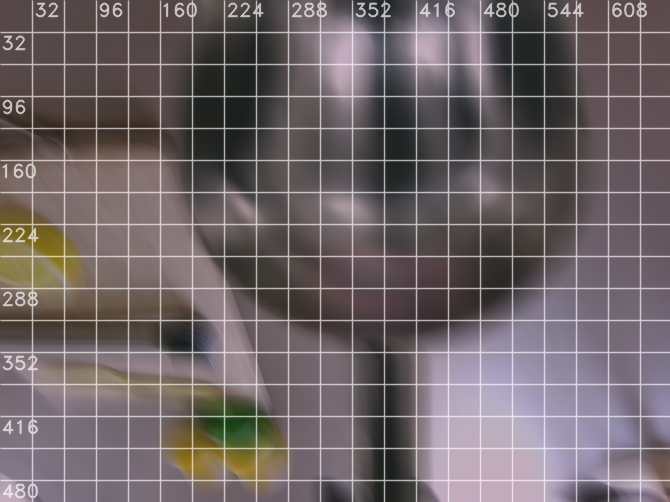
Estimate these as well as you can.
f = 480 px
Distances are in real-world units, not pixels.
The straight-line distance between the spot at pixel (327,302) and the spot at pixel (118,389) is 0.420 m.
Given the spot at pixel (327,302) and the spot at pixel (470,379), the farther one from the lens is the spot at pixel (470,379).
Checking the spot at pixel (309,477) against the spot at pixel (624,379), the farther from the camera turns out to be the spot at pixel (309,477).
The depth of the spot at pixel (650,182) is 0.304 m.
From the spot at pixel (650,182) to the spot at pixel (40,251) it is 0.394 m.
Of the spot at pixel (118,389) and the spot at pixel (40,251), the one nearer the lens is the spot at pixel (40,251).
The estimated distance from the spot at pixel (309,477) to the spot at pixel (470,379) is 0.362 m.
